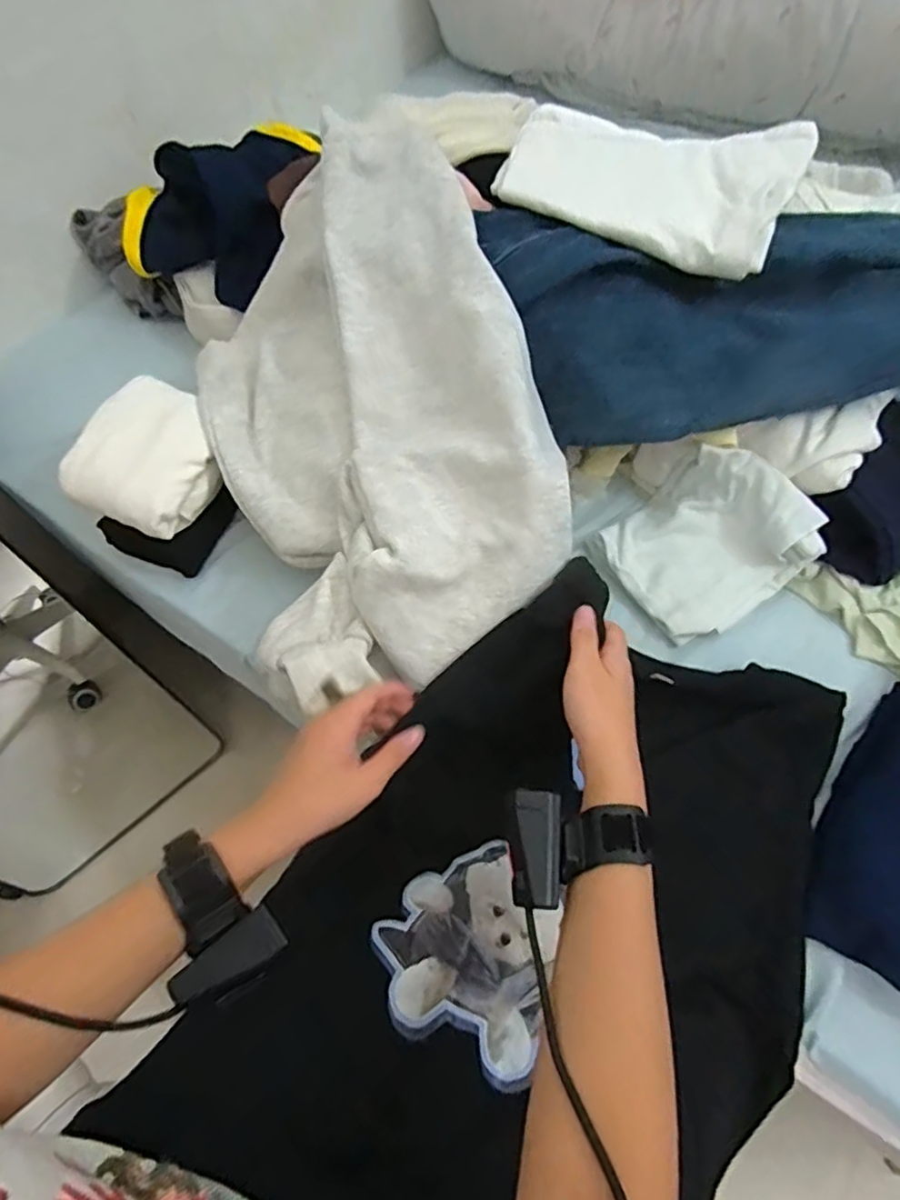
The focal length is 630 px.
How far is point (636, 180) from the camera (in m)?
0.586
